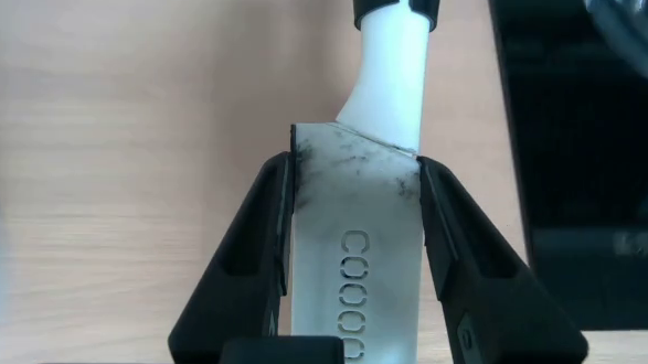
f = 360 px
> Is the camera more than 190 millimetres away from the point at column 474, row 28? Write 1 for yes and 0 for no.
1
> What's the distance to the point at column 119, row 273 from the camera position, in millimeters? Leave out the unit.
236
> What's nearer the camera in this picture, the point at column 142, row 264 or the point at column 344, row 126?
point at column 344, row 126
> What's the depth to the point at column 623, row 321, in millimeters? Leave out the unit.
240
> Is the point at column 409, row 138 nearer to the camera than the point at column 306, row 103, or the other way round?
point at column 409, row 138
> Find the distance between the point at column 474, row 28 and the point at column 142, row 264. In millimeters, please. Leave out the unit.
314
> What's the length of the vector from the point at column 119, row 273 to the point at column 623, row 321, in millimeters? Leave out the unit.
336
